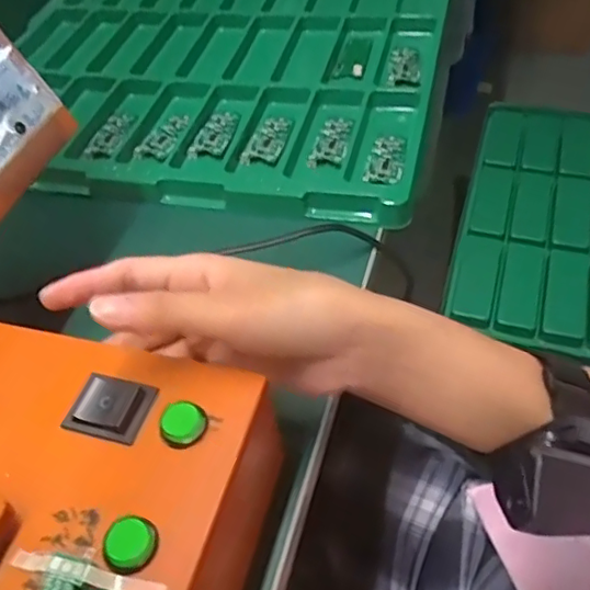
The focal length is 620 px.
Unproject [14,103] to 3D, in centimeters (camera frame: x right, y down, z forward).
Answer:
(-13.6, -9.3, 30.0)

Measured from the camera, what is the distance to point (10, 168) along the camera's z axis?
302 mm

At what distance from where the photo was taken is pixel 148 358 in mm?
251

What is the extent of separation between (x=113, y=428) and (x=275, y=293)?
79 millimetres

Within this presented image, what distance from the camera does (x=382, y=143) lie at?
443 mm

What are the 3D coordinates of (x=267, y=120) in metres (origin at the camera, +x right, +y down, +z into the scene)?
(-0.022, -0.135, 0.477)

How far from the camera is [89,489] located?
220mm

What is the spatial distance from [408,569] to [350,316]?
302 millimetres

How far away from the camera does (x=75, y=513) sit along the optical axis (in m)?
0.215

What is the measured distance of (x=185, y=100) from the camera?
51.8cm

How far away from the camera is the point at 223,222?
0.428 meters

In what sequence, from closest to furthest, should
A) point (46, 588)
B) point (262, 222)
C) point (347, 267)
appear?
1. point (46, 588)
2. point (347, 267)
3. point (262, 222)

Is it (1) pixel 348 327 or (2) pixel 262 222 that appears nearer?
(1) pixel 348 327

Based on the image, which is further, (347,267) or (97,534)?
(347,267)

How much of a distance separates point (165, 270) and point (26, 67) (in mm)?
138

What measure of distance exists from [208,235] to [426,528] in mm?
273

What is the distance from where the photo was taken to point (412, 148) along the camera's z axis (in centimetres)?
43.2

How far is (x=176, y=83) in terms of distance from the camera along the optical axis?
1.684 ft

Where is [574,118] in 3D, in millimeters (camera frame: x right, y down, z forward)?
(345, -218, 763)

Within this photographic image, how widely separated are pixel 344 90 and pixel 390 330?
0.292 metres

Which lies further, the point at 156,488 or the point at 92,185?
the point at 92,185

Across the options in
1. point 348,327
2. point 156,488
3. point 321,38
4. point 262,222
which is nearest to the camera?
point 156,488

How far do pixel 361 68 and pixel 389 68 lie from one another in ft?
0.078
